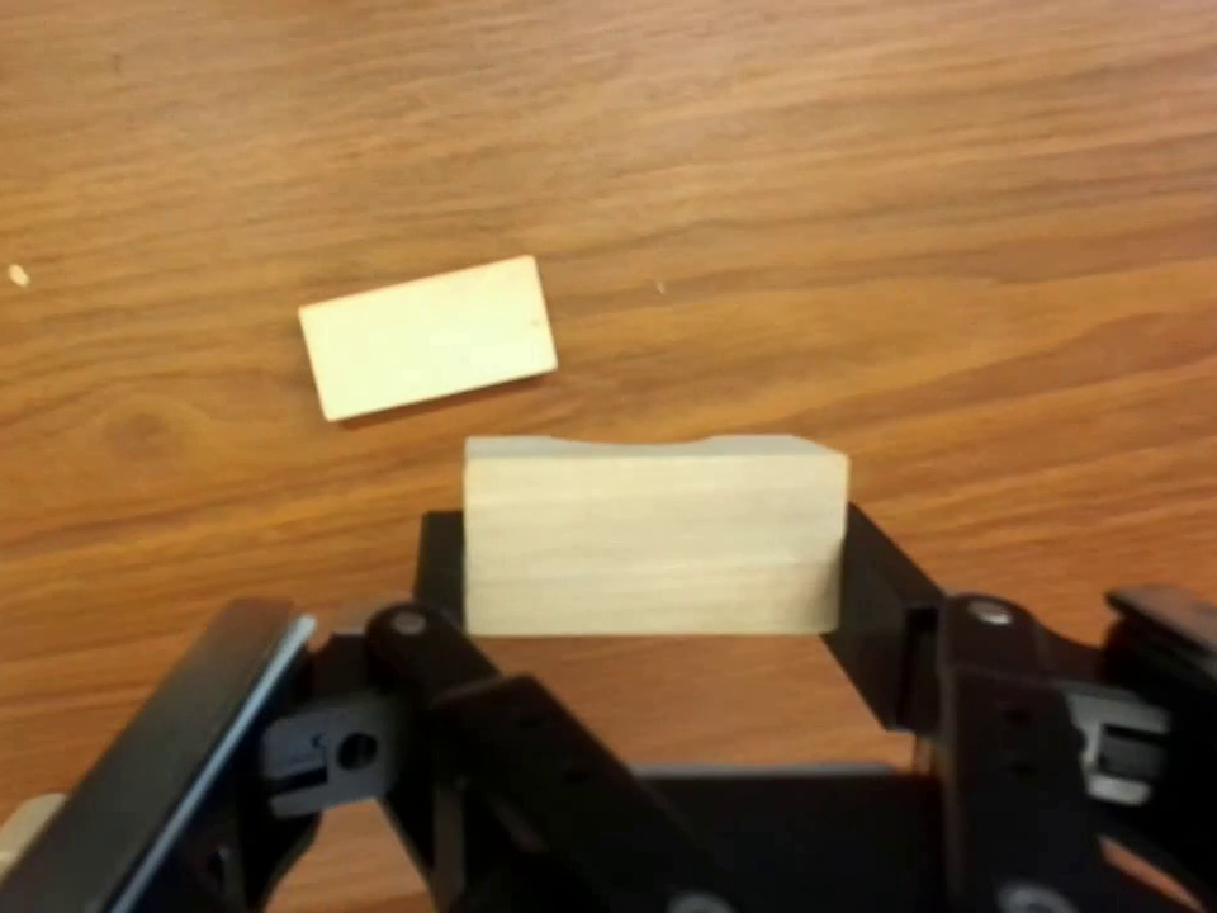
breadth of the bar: 3.0 cm.
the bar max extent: 6.0 cm.
